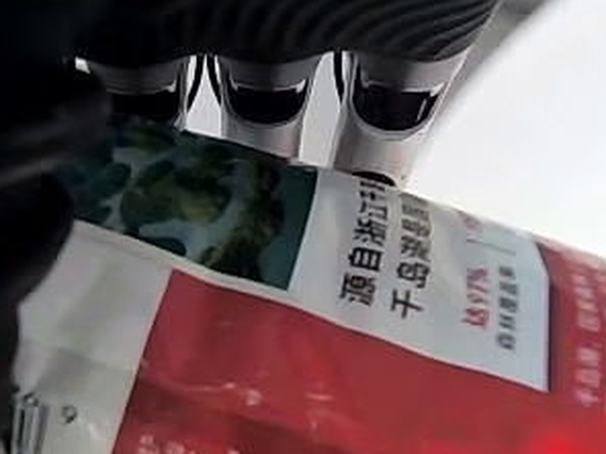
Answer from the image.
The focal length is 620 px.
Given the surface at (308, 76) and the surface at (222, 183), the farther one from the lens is the surface at (308, 76).
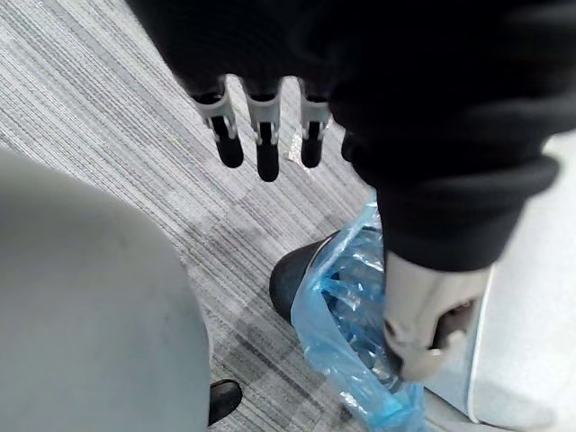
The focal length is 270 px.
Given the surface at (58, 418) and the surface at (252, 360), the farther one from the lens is the surface at (252, 360).
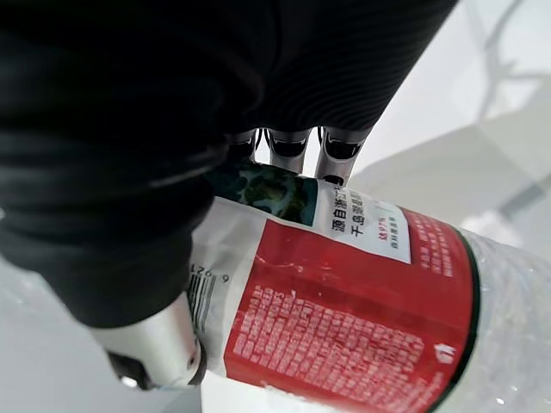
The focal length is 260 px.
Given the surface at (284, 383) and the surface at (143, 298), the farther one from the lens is the surface at (284, 383).
